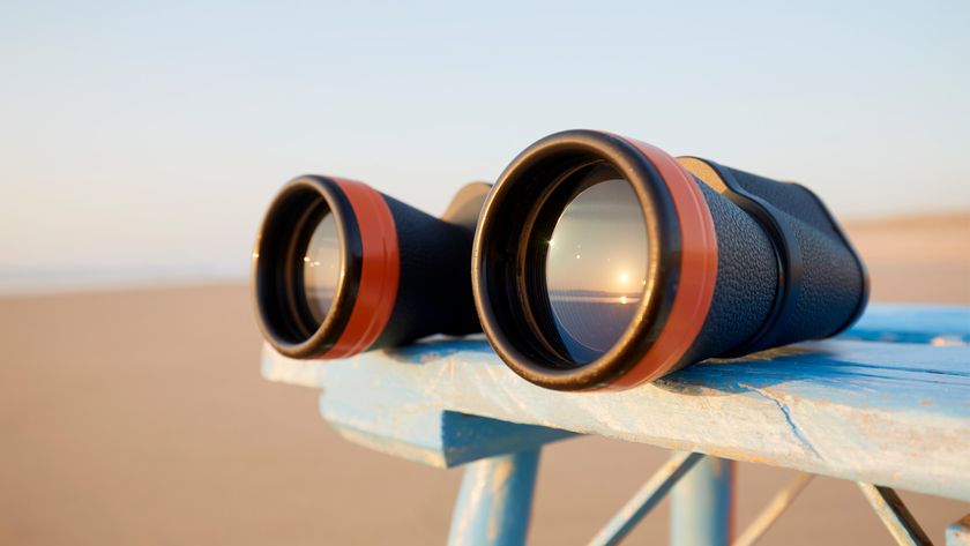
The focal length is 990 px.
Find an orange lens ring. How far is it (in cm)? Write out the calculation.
Location: (691, 274)
Endpoints: (668, 371), (688, 172)
Apparent span = √((688 - 668)² + (371 - 172)²) = 200 px
Actual span ≈ 4.4 cm
Distance from the camera = focal length · actual span / apparent span = 990 · 4.4 / 200 = 21.8 cm
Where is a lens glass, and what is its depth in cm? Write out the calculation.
Location: (596, 264)
Endpoints: (584, 361), (610, 167)
Apparent span = √((610 - 584)² + (361 - 167)²) = 196 px
Actual span ≈ 5.2 cm
Distance from the camera = focal length · actual span / apparent span = 990 · 5.2 / 196 = 26.3 cm
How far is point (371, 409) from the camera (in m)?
0.349
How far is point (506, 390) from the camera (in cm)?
29.1
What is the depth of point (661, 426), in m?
0.252
